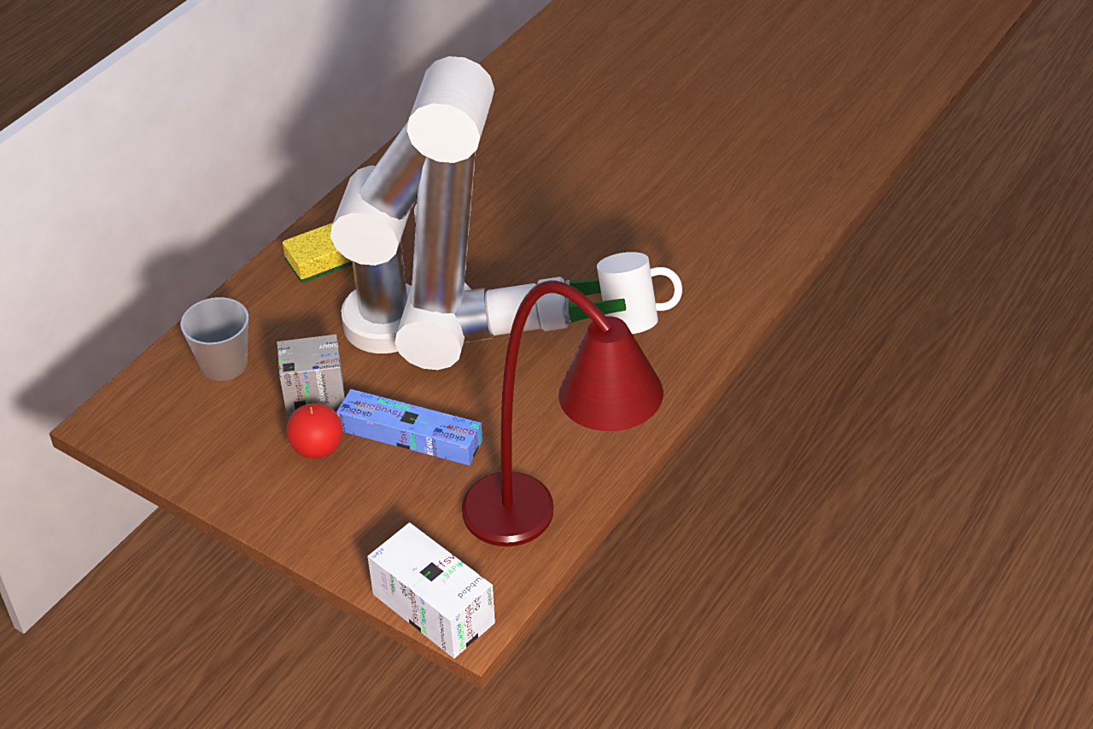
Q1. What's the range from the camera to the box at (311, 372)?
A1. Roughly 6.9 ft.

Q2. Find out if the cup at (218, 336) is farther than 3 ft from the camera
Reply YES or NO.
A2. YES.

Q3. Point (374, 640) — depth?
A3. Roughly 8.7 ft.

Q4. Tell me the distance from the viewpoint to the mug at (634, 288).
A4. Roughly 7.0 ft.

